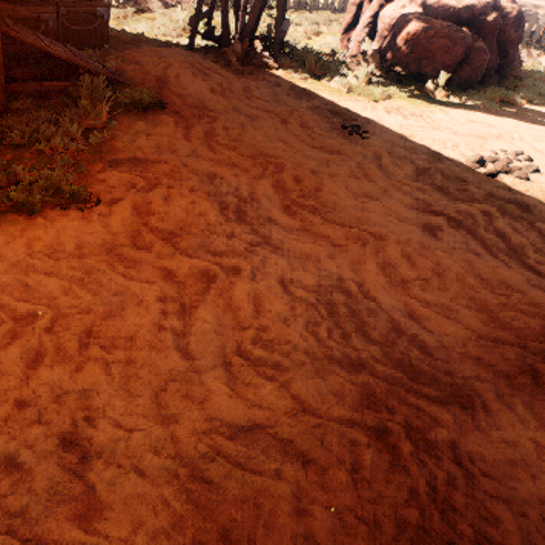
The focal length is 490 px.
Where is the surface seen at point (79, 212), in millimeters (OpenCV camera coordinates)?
(-1517, -467, 3629)

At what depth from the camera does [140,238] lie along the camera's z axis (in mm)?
3543

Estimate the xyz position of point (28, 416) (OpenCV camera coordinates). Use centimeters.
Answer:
(-114, 66, 224)

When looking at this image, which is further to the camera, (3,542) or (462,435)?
(462,435)

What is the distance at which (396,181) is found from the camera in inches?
208

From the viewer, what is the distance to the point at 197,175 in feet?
15.0

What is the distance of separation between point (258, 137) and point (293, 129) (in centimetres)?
66

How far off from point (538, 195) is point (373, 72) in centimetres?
417

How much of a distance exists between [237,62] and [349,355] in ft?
20.9

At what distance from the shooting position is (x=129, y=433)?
2.28m

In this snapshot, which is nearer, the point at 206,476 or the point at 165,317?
the point at 206,476

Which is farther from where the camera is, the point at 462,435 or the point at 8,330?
the point at 462,435

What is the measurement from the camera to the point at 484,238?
454 cm

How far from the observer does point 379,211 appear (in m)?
4.59

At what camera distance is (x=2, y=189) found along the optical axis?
3666 millimetres

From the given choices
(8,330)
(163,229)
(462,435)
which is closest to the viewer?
(8,330)

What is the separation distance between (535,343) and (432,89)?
6.26 meters

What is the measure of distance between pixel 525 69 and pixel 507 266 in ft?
31.7

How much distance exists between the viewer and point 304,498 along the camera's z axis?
2.29m

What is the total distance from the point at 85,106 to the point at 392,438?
4.36 m

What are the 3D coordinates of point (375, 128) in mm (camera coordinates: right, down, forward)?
(1327, -1942, 6618)

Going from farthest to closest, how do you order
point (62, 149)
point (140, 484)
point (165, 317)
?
point (62, 149)
point (165, 317)
point (140, 484)

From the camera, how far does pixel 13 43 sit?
6103 millimetres
